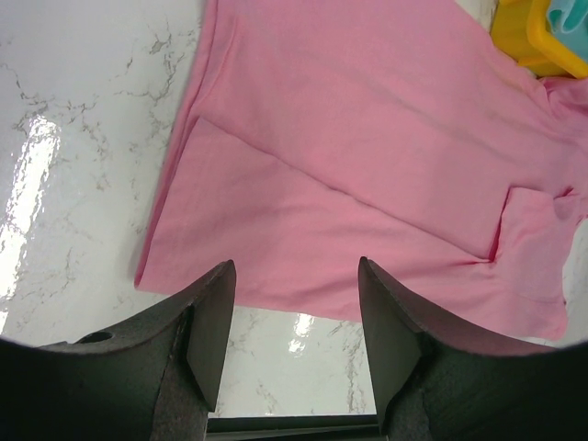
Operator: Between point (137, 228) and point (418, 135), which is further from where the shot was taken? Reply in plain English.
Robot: As for point (418, 135) and point (137, 228), the farther away is point (418, 135).
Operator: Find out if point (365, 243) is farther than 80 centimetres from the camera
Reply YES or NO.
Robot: NO.
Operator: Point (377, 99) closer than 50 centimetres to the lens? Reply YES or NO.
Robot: YES.
